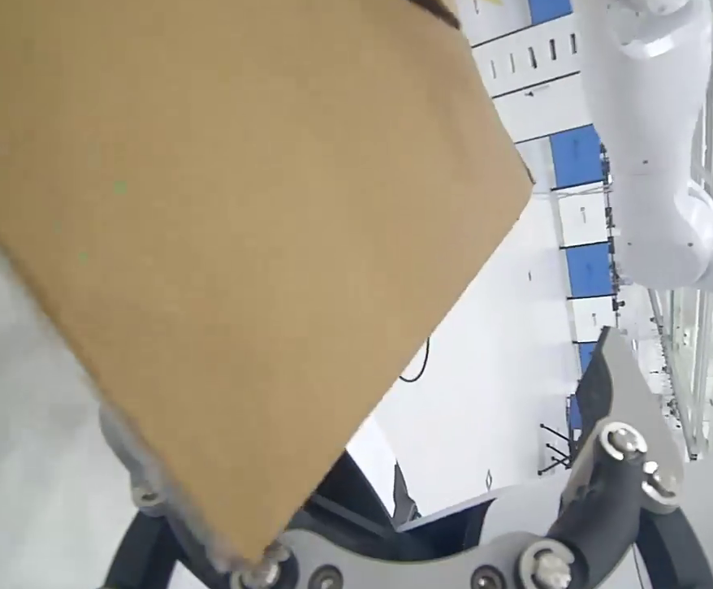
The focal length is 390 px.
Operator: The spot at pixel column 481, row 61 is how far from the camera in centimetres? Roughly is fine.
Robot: about 258 centimetres
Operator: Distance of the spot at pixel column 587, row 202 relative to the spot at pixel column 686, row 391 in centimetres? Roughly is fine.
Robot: about 485 centimetres
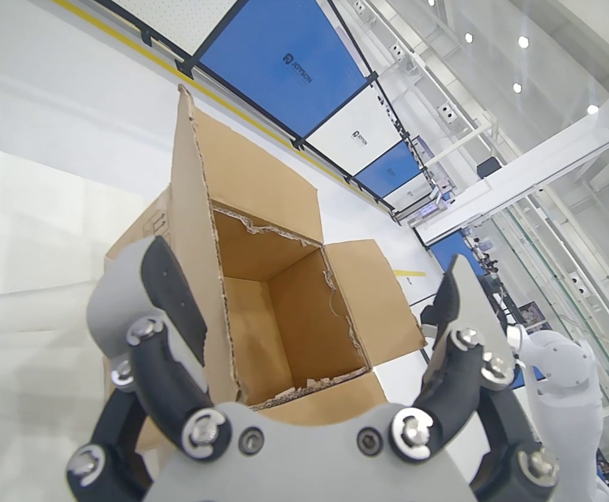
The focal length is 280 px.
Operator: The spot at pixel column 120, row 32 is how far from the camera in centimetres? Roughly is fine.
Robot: about 167 centimetres
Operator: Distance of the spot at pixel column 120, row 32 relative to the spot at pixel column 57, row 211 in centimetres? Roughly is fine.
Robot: about 206 centimetres
